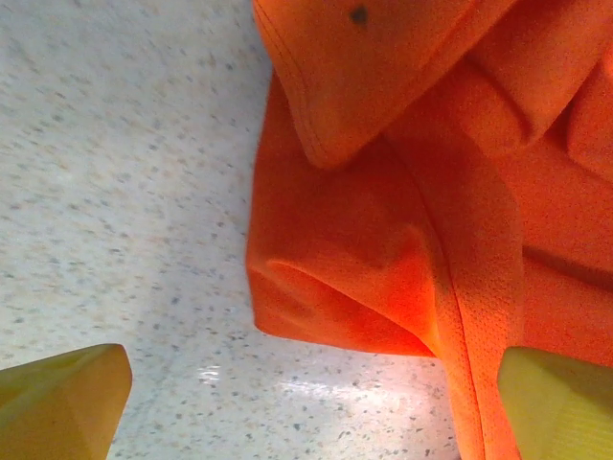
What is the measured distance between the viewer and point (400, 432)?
0.664 feet

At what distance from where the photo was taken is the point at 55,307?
0.205 m

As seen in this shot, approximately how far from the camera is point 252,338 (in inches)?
7.90

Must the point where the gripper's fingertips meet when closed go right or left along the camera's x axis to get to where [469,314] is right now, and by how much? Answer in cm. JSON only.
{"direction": "right", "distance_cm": 5.5}

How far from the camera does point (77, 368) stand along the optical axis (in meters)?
0.077

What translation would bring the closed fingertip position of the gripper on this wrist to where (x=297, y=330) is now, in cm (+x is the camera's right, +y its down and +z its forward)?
(-0.6, 1.4, 8.8)

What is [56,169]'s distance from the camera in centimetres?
19.5

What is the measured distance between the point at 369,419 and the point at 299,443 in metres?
0.042

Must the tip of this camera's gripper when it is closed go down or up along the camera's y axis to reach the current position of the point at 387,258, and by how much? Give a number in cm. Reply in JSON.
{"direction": "up", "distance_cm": 2.4}

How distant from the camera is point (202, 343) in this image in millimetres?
203

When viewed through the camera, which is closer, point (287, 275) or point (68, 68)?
point (287, 275)

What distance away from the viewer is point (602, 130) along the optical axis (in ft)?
0.494

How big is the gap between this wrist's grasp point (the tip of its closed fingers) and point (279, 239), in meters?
0.067

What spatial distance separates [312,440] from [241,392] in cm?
4.8

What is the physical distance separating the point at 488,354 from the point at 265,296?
94mm

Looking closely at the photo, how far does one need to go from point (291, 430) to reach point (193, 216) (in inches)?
5.10

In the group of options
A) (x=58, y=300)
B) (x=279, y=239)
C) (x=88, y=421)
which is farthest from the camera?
(x=58, y=300)

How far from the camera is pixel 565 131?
160 mm

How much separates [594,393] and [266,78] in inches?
6.78

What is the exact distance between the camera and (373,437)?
0.204 m

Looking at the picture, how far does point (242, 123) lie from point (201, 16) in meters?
0.055

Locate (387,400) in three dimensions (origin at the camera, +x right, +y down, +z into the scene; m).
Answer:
(0.044, 0.092, 0.200)

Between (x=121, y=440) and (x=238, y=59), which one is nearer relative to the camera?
(x=238, y=59)

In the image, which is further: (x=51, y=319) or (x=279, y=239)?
(x=51, y=319)

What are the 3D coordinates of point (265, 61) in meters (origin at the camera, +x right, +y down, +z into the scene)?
(-0.020, -0.082, 0.182)

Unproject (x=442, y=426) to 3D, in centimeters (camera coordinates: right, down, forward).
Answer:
(7.4, 10.7, 20.0)

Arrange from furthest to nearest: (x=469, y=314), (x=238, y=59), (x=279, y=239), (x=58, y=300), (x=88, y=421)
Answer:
(x=58, y=300) > (x=238, y=59) > (x=279, y=239) > (x=469, y=314) > (x=88, y=421)
